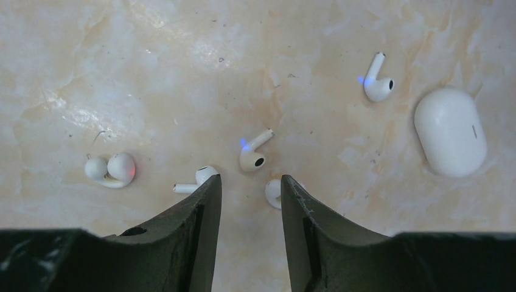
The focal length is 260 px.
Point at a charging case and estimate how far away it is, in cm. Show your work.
Pixel: (446, 120)
Endpoints: (437, 90), (463, 175)
Apparent size = √((463 - 437)² + (175 - 90)²) = 89 px
Actual size ≈ 6.3 cm
Depth = focal length × actual size / apparent size = 260 × 6.3 / 89 = 18.4 cm
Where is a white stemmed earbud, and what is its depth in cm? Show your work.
Pixel: (179, 188)
Endpoints: (177, 192), (215, 168)
Apparent size = √((215 - 177)² + (192 - 168)²) = 45 px
Actual size ≈ 3.0 cm
Depth = focal length × actual size / apparent size = 260 × 3.0 / 45 = 17.3 cm
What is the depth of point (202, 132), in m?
0.17
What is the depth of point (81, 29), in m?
0.15
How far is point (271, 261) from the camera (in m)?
0.20
